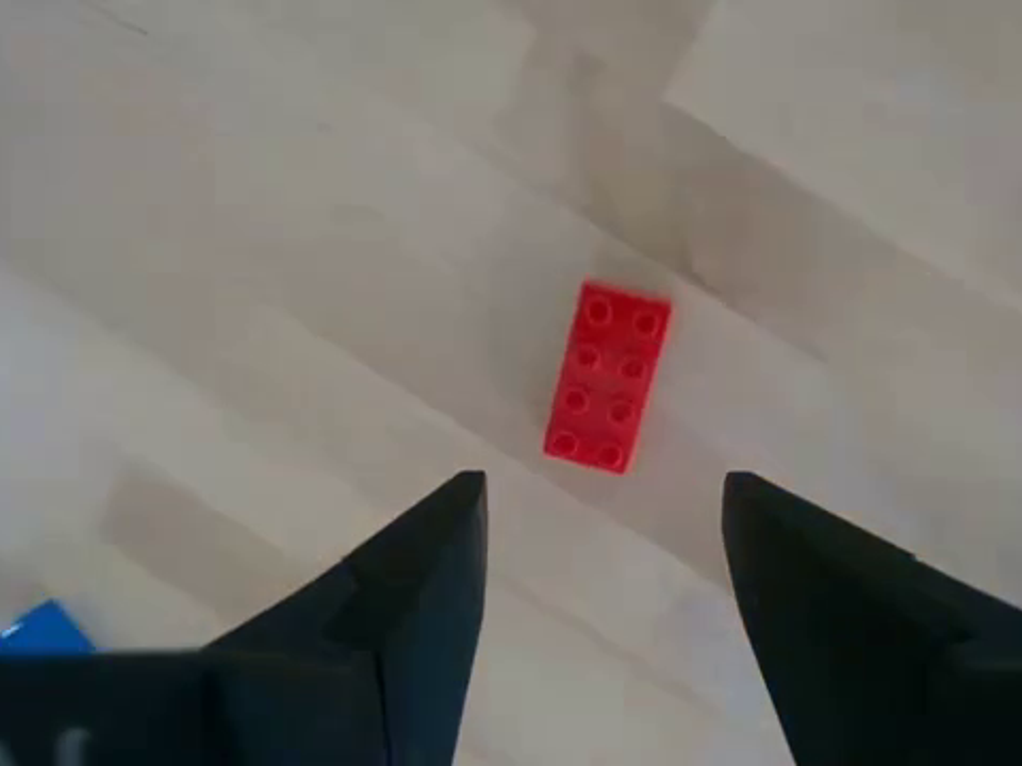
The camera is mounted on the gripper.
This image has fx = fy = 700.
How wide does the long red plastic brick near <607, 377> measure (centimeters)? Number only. 3.3
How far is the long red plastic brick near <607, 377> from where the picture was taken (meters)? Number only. 0.249
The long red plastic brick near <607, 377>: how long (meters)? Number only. 0.065
